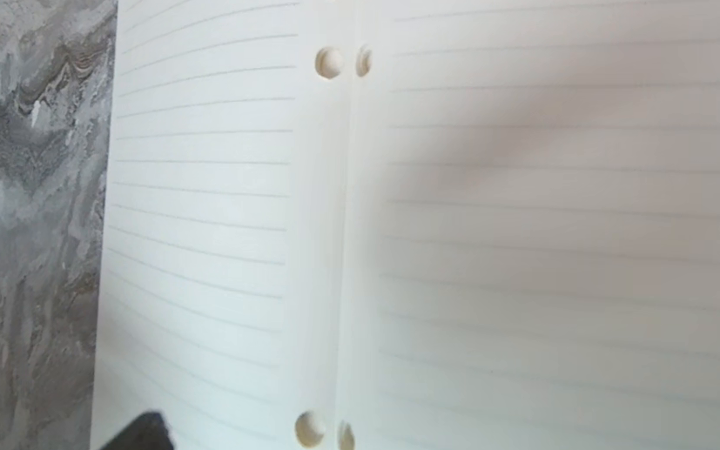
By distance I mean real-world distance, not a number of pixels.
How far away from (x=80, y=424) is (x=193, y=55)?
0.170 meters

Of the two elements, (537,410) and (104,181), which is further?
(104,181)

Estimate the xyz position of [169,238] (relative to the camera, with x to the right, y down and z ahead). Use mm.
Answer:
(-63, 2, 219)

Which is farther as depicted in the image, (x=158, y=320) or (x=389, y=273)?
(x=158, y=320)

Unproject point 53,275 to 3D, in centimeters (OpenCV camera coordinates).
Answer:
(-14.2, 1.9, 31.6)

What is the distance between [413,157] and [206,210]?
0.076m

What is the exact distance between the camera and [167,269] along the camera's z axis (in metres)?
0.220

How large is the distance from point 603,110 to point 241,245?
0.115m

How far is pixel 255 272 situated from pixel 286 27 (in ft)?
0.228

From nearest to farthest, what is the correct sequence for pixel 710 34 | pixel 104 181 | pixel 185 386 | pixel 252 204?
pixel 710 34 → pixel 252 204 → pixel 185 386 → pixel 104 181

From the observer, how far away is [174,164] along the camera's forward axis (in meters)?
0.218

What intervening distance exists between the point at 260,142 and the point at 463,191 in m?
0.068

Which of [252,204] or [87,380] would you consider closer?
[252,204]

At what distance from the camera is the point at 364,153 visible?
17.1 cm

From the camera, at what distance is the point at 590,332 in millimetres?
139

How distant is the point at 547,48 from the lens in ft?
0.451

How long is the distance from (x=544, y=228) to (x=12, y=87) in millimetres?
324

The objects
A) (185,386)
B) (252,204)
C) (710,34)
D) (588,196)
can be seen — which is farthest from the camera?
(185,386)

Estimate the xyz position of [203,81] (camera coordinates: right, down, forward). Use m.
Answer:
(-0.052, -0.047, 0.207)

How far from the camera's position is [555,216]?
0.141 metres

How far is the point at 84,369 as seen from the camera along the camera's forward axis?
0.297 metres

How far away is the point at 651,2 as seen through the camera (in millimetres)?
121

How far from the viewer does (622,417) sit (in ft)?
0.446
